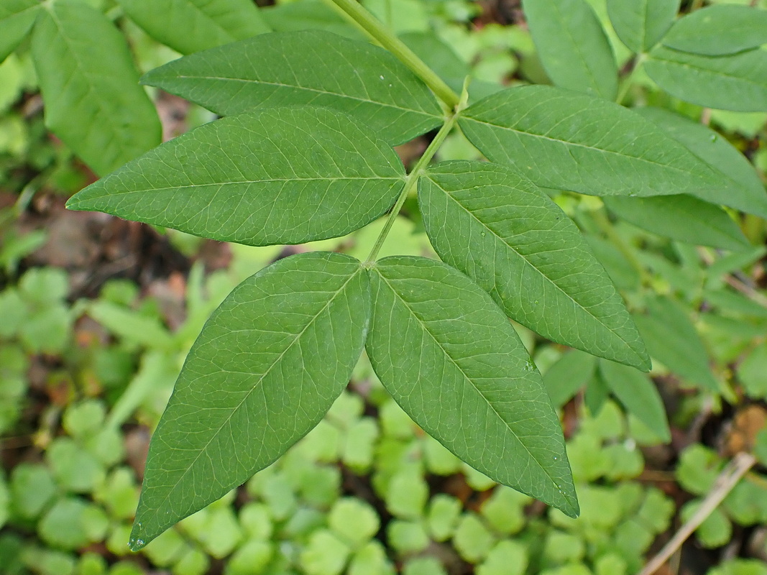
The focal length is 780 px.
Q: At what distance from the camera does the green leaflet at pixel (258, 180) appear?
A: It's roughly 12.3 centimeters from the lens.
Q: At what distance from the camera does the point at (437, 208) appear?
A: It's roughly 13.3 centimeters from the lens.
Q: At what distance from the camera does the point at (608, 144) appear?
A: It's roughly 13.4 centimeters from the lens.
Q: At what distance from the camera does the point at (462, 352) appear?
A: It's roughly 11.8 centimeters from the lens.
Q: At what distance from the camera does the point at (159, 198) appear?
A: It's roughly 11.8 centimeters from the lens.
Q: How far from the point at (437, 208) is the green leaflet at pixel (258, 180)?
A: Somewhere around 3.1 centimeters.
